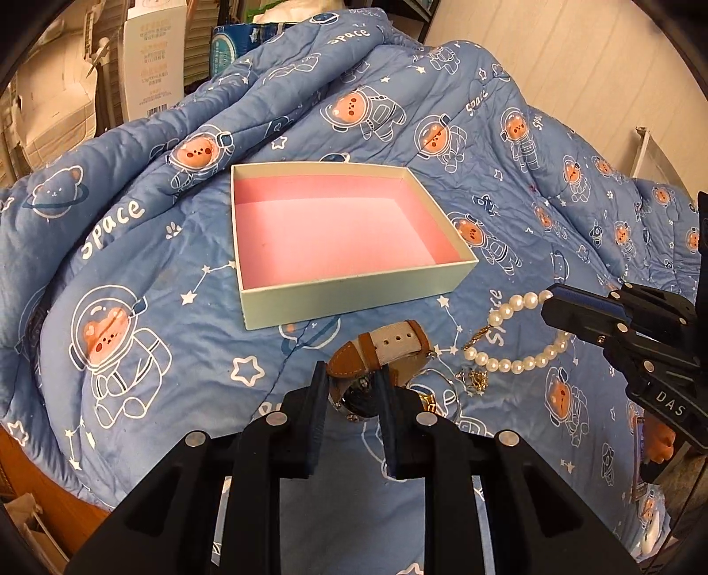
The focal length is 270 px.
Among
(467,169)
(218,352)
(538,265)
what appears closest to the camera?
(218,352)

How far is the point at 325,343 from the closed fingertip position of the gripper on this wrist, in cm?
7.3

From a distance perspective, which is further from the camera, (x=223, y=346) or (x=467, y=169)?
(x=467, y=169)

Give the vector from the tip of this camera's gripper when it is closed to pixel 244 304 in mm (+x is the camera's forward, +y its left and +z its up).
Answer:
(30, 68, 30)

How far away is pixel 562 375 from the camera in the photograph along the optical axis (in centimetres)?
24.6

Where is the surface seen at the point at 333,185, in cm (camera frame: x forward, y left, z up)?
(28.4, 2.2, 12.4)

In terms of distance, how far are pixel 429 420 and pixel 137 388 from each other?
0.18 meters

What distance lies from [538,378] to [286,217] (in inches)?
12.41

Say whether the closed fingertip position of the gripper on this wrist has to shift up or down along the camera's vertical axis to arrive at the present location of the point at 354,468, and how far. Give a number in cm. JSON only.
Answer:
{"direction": "down", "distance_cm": 7.5}

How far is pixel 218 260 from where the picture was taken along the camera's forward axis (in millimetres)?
211

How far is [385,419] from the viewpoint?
84 mm

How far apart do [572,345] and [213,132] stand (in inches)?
20.27

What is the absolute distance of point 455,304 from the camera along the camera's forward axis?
0.840 feet

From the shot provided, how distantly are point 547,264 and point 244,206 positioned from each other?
0.43 metres

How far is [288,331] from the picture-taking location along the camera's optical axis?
0.650ft

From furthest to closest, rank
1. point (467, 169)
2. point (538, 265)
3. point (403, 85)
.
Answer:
point (467, 169) > point (538, 265) > point (403, 85)

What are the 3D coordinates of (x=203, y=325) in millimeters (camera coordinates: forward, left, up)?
(176, 109, -20)

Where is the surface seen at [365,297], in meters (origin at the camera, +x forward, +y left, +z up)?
(0.209, -0.009, 0.000)

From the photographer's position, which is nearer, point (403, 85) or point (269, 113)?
point (269, 113)

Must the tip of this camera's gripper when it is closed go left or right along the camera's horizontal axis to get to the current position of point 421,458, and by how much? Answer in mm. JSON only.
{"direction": "right", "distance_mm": 20}

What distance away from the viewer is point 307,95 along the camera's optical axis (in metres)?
0.27

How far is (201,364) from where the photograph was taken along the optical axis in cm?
16.0

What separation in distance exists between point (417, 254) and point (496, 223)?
196 mm

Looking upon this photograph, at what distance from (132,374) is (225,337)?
7.7cm

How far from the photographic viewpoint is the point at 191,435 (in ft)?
0.22

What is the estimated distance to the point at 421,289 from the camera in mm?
230

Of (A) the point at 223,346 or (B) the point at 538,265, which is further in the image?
(B) the point at 538,265
